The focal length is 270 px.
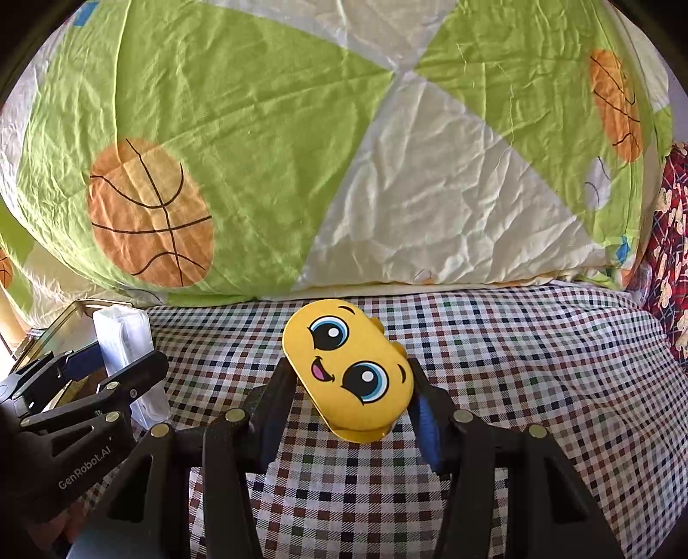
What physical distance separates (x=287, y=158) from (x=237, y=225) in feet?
0.22

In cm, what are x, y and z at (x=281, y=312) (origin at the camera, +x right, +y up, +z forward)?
(-6.6, -1.7, 26.1)

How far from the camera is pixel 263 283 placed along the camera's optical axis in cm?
23.3

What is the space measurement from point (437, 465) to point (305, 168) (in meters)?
0.19

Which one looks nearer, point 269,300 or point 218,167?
point 218,167

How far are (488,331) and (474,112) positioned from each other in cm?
18.6

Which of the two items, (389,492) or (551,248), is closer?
(389,492)

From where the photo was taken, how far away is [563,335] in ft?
0.61

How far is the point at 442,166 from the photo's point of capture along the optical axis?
18.1 centimetres

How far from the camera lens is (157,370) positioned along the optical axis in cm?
12.0

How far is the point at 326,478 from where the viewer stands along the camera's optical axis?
12.6cm

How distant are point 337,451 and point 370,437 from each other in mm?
64

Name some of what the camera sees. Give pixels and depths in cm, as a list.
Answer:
- box (125,344): 11.0 cm
- yellow smiley-face toy (348,370): 9.5 cm
- checked cloth (516,366): 17.1 cm

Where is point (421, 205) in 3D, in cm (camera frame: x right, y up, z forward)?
(6.0, 7.3, 20.0)

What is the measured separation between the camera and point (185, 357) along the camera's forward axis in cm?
21.1

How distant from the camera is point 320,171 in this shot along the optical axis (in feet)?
0.59

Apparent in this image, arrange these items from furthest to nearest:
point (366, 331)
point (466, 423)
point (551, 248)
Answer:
point (551, 248)
point (366, 331)
point (466, 423)

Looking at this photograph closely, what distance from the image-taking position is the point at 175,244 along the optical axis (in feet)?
0.64
